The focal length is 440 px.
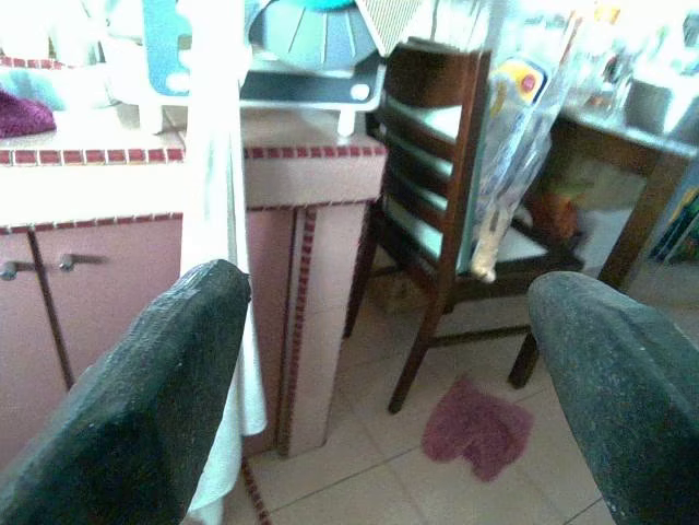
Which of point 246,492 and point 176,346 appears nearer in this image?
point 176,346

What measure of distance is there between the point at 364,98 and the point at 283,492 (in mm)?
802

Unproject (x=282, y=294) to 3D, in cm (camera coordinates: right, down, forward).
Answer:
(-12.2, 7.0, 78.1)

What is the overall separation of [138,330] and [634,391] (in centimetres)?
7.7

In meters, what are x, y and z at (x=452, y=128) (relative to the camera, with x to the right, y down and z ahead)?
(0.176, -0.219, 0.757)

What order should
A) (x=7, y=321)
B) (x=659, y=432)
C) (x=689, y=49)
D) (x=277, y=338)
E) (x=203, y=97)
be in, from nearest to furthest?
1. (x=659, y=432)
2. (x=203, y=97)
3. (x=7, y=321)
4. (x=277, y=338)
5. (x=689, y=49)

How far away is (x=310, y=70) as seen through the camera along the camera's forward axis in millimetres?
543

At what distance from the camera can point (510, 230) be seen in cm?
114.3

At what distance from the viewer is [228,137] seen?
0.47 meters

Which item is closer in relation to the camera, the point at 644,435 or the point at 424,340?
the point at 644,435

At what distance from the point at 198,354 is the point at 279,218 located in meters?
0.62

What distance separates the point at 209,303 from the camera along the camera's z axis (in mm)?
78

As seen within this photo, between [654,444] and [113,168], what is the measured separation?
0.52 m

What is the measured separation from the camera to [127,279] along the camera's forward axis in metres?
0.60

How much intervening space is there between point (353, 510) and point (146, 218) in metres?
0.74

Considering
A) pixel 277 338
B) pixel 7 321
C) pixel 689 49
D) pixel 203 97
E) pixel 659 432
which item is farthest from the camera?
pixel 689 49

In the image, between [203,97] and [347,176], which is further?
[347,176]

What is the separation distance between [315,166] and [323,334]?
36.5 centimetres

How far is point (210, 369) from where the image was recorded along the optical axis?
0.254 feet

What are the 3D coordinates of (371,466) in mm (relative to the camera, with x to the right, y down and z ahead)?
(48, 481, 996)

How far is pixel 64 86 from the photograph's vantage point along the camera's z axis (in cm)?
81.3

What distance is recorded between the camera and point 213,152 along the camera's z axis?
47.7 centimetres

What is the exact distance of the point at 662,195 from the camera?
102.8 cm
